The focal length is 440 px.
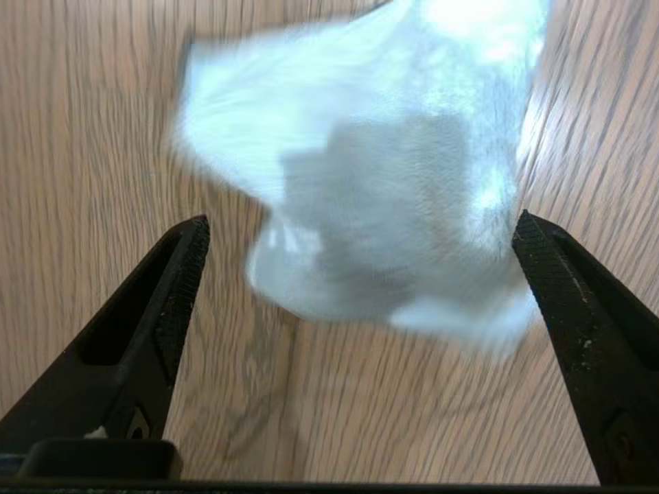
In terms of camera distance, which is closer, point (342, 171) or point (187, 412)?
point (342, 171)

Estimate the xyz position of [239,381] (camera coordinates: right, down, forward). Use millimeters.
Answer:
(-64, 94, 308)

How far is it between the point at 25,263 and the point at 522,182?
0.322 metres

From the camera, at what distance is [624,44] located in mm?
208

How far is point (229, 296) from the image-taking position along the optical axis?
285 millimetres

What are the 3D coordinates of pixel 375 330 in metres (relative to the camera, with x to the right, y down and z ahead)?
(0.029, 0.052, 0.280)

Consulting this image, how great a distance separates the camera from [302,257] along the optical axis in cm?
24.9

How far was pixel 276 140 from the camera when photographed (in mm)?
236

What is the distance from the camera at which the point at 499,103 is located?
0.716ft

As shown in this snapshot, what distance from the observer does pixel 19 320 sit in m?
0.316

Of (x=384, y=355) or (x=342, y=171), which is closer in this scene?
(x=342, y=171)

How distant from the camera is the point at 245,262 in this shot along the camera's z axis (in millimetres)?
274

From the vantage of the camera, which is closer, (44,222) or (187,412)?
(44,222)

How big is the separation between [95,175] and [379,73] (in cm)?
18.2

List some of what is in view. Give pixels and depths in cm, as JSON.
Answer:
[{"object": "cloth", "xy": [369, 136], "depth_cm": 22.4}]

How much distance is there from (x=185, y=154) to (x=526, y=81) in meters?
0.188

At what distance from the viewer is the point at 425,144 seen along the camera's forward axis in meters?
0.224

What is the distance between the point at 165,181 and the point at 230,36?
0.092 metres
